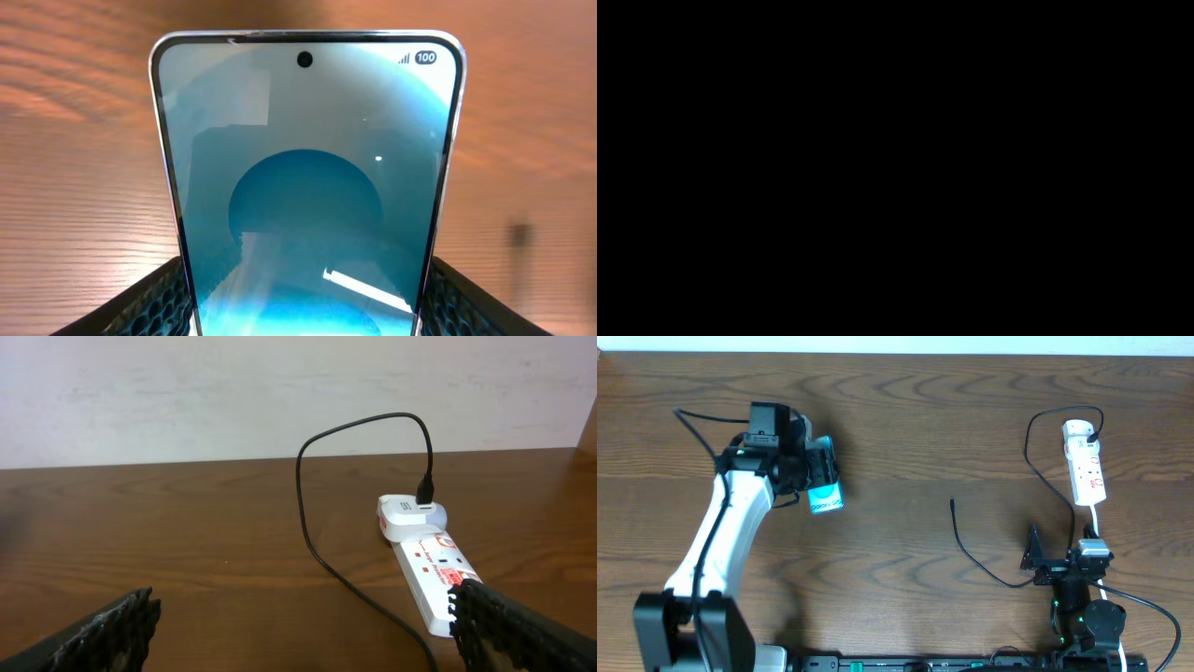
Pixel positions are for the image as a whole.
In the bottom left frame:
The white adapter at (410, 516): still ahead of the fingertips after they advance 10 centimeters in the direction they face? True or false? True.
Is the white adapter at (410, 516) right of the gripper or left of it? right
